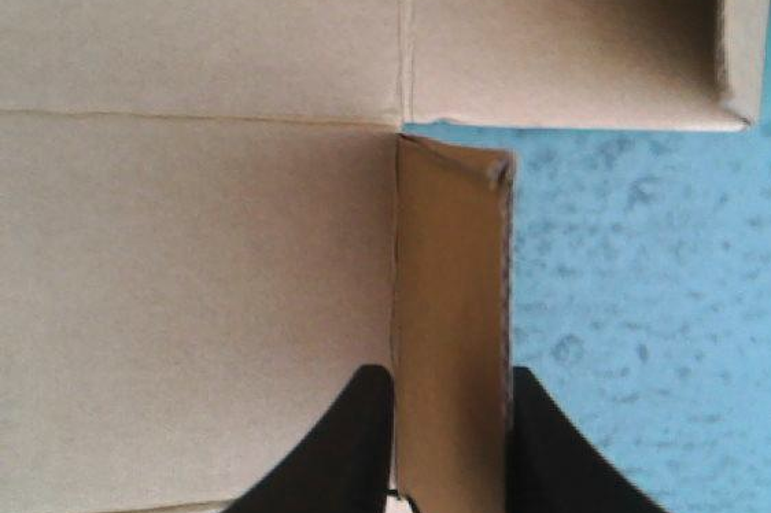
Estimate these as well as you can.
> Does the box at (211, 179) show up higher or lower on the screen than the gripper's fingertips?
Higher
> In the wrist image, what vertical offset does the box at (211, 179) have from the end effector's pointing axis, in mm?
Up by 30 mm
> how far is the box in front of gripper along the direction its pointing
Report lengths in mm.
About 49 mm
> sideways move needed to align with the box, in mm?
Left by 54 mm
